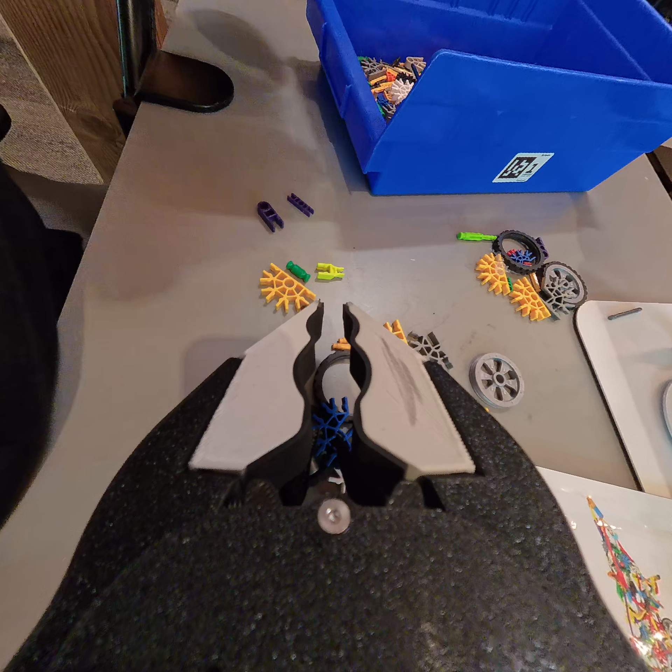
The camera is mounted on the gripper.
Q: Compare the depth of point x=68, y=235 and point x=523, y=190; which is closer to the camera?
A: Point x=68, y=235 is closer to the camera.
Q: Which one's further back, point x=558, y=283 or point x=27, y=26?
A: It would be point x=27, y=26.
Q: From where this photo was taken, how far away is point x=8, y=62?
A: It's 110.3 centimeters away.
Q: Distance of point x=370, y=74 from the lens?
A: Around 28.9 centimeters.
